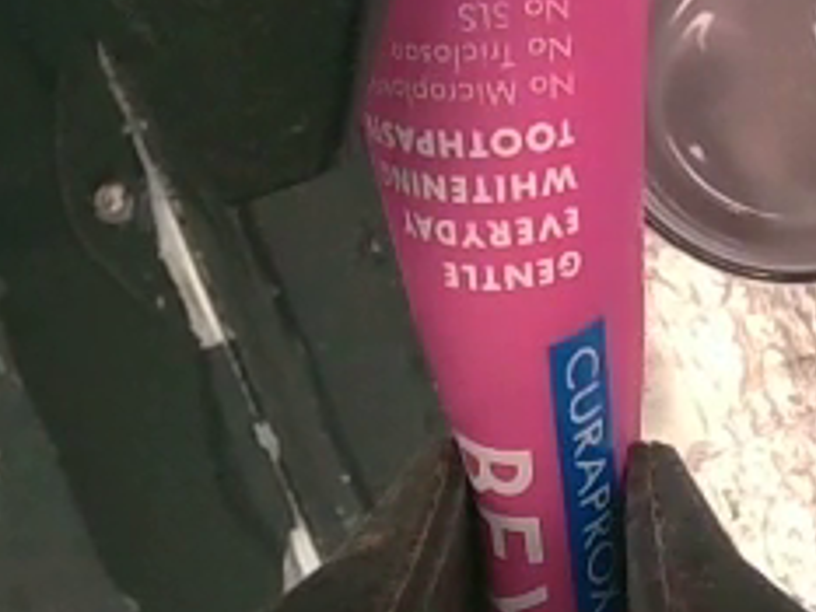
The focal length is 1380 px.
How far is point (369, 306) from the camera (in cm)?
39.0
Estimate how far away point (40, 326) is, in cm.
39.9
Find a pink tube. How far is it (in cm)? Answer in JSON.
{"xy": [530, 71], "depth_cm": 11.0}
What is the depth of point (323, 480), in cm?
39.6
